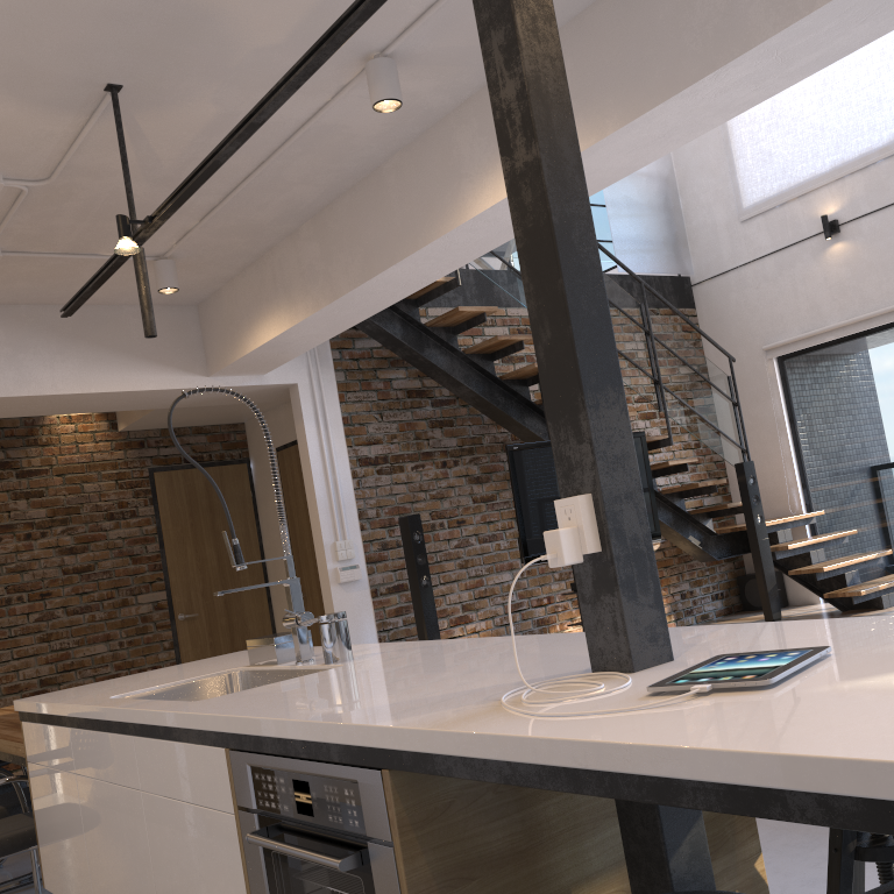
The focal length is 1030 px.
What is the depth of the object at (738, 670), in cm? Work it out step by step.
Edges: (648, 690), (829, 647)
Actual size ≈ 26.2 cm
Apparent size = √((829 − 648)² + (690 − 647)²) = 186 px
Distance = focal length × actual size ÷ apparent size = 1030 × 26.2 ÷ 186 = 145.1 cm
